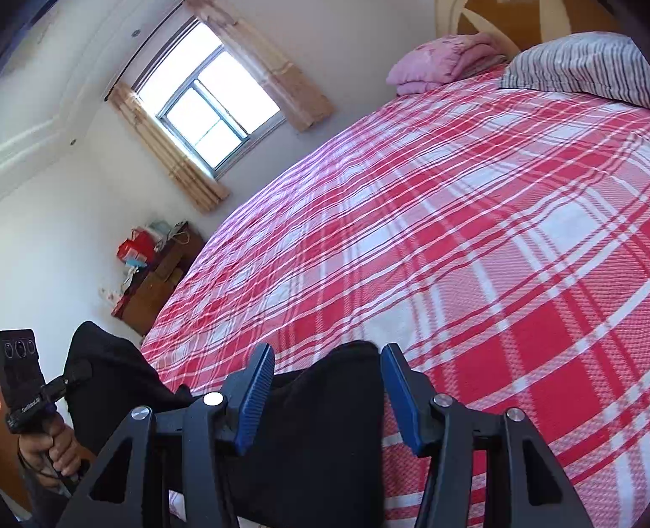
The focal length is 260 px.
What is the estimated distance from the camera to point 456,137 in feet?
1.318

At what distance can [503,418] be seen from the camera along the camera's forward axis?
5.9cm

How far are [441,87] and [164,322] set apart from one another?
53.04 inches

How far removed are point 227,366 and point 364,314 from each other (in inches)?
9.19

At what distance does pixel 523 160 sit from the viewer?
23.2 centimetres

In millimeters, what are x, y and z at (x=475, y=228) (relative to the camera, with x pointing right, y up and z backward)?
(136, 34, -205)

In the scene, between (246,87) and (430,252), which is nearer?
(430,252)

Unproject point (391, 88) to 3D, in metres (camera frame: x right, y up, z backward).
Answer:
(0.560, 1.501, -1.794)

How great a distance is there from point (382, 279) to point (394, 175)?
271 mm

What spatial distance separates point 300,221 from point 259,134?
2015 millimetres

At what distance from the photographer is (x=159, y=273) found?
2028 mm

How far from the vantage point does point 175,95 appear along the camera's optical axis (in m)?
1.868

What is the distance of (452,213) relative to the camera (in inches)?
10.09

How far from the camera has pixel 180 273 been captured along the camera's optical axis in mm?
2426

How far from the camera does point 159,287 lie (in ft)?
6.370

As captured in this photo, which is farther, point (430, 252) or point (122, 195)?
point (122, 195)

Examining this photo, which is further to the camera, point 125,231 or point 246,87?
point 125,231
